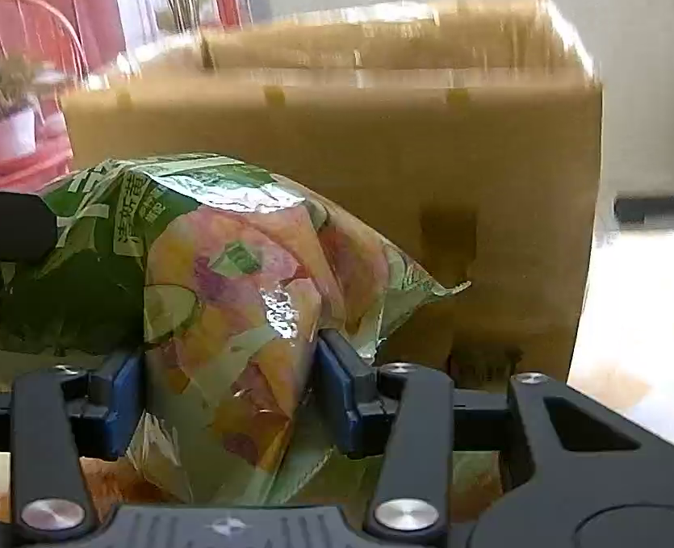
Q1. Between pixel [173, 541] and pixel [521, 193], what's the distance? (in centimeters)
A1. Roughly 24.6 centimetres.

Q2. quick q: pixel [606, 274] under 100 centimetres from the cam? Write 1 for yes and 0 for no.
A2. 1

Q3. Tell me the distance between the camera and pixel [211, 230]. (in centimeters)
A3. Roughly 11.7 centimetres.

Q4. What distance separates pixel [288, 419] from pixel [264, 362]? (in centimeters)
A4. Roughly 1.2 centimetres.

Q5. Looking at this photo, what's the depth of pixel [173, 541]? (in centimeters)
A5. Roughly 5.5 centimetres.

